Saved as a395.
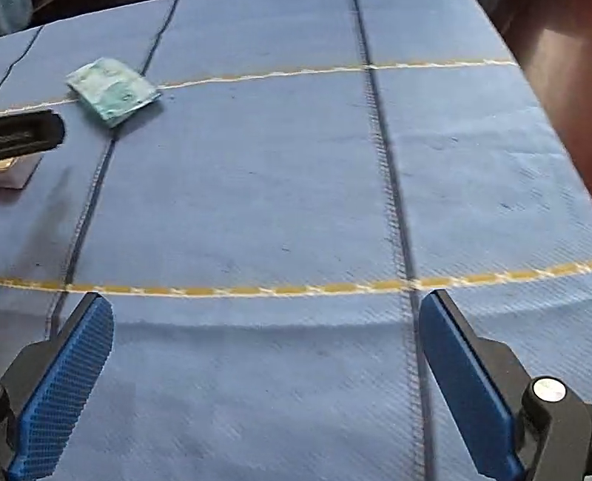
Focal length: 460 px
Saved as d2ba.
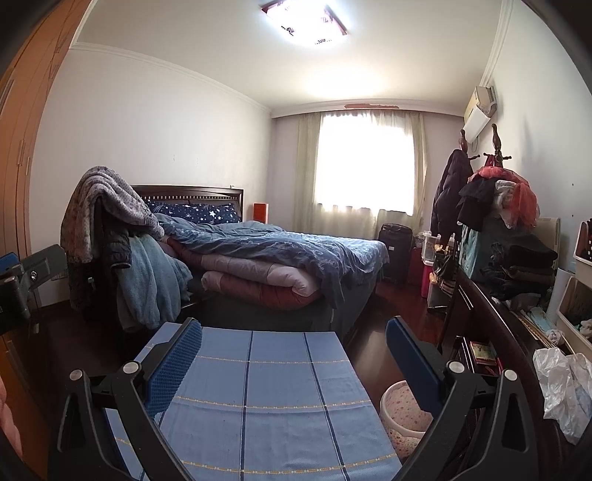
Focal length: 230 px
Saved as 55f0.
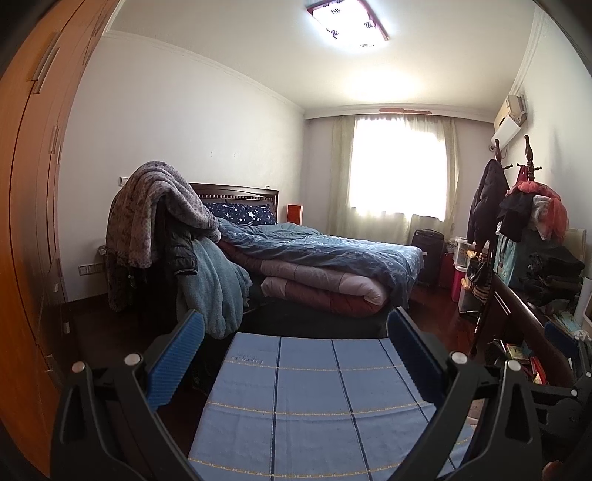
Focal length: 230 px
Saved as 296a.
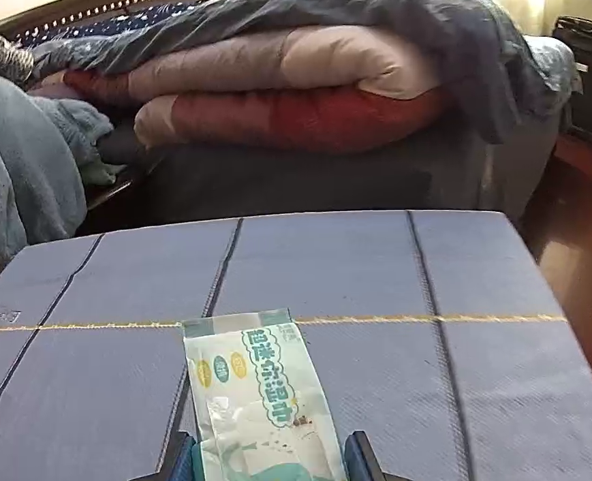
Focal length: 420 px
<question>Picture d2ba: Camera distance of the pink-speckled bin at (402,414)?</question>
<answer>I'd say 55.6 cm.</answer>
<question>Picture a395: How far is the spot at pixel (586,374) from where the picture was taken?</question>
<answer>15.4 cm.</answer>
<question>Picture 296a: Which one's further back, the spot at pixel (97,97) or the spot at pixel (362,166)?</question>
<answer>The spot at pixel (97,97), I'd say.</answer>
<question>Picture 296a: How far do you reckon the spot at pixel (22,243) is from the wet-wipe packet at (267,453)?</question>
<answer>I get 60.6 cm.</answer>
